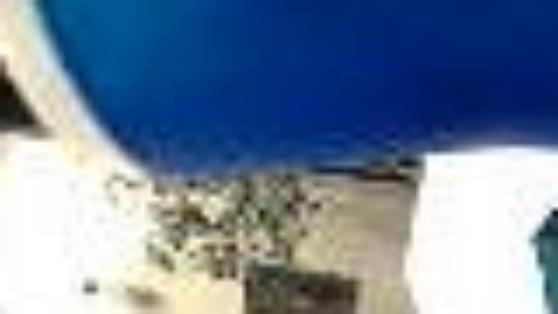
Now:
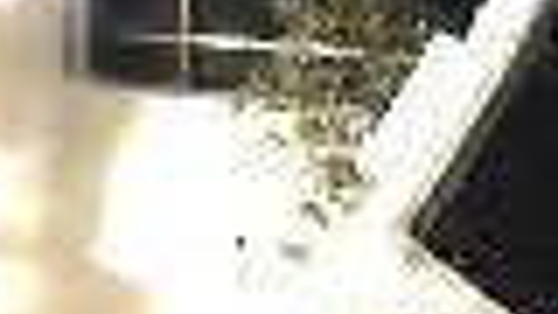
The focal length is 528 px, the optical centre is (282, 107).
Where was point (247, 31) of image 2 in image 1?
hidden
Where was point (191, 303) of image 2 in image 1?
out of view
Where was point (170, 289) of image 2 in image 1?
out of view
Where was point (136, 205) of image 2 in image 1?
out of view
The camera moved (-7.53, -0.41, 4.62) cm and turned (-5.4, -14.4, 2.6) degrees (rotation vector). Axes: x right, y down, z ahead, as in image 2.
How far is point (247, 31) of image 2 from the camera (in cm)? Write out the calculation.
Match in image 1: hidden, so can't triangulate
Depth: about 392.7 cm
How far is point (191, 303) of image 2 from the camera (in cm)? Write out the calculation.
Match in image 1: out of view, so can't triangulate
Depth: about 378.7 cm
